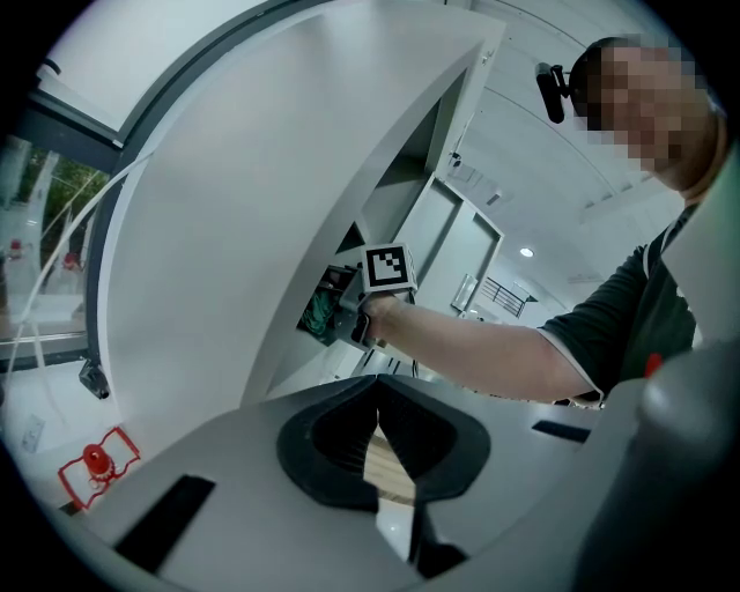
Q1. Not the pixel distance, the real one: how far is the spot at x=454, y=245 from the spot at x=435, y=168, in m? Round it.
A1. ~0.19 m

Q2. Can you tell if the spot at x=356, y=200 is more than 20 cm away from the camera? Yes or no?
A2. no

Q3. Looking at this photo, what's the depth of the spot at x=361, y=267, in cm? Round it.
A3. ~25 cm

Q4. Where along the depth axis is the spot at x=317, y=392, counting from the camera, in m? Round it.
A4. ~0.08 m

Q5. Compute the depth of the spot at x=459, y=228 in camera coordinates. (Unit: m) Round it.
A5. ~0.38 m

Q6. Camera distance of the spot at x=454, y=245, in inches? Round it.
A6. ~15 in

